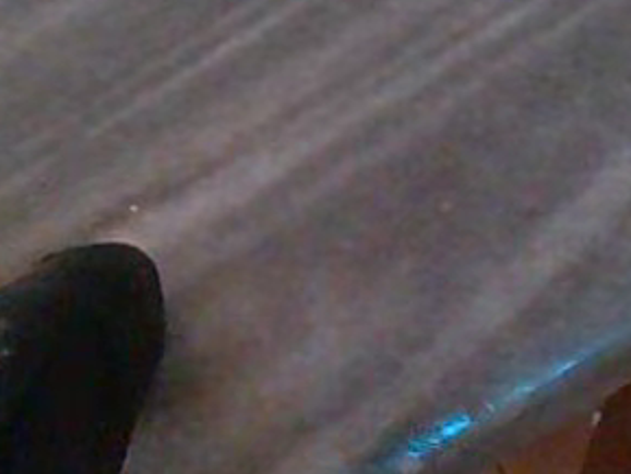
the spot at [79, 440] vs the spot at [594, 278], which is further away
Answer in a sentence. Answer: The spot at [594, 278] is more distant.
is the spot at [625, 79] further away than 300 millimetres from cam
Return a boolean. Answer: False
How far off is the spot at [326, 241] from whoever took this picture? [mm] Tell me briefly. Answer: Approximately 115 millimetres.
